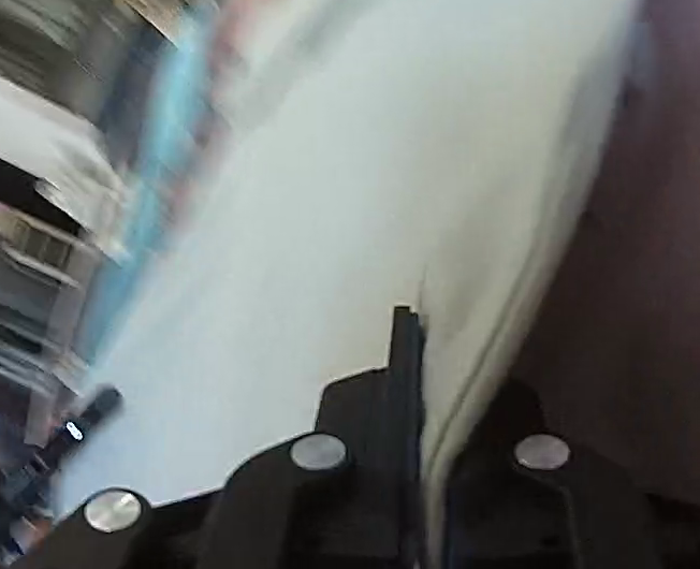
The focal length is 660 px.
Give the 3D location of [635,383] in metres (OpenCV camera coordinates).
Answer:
(0.063, 0.024, 0.139)

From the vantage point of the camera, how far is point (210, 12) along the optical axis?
1107 millimetres

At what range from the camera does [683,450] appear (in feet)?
0.401

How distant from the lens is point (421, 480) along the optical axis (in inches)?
3.49

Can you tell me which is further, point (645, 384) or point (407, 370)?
point (645, 384)

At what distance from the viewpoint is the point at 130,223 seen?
1.118 metres

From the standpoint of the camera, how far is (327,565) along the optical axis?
0.076m

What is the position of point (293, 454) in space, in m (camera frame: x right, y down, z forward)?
(-0.008, 0.023, 0.085)

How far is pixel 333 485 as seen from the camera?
0.083 meters

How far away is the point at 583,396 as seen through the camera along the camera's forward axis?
15.2 cm

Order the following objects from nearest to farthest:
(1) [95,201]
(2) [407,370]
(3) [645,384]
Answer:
(2) [407,370]
(3) [645,384]
(1) [95,201]

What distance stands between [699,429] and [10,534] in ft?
1.422

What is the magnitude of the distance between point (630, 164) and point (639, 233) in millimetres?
21

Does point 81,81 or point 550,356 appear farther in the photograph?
point 81,81

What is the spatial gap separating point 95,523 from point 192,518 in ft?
0.042

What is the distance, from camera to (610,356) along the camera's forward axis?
0.488 feet

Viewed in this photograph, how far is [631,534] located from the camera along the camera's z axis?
0.220 ft

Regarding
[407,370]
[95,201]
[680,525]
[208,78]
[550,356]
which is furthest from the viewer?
[95,201]

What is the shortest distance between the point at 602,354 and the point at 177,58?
1.157 m

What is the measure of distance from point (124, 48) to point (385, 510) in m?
4.223

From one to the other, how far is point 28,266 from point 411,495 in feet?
15.992

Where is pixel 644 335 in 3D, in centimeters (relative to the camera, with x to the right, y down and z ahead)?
(6.6, 1.4, 14.1)

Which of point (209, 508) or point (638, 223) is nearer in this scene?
point (209, 508)
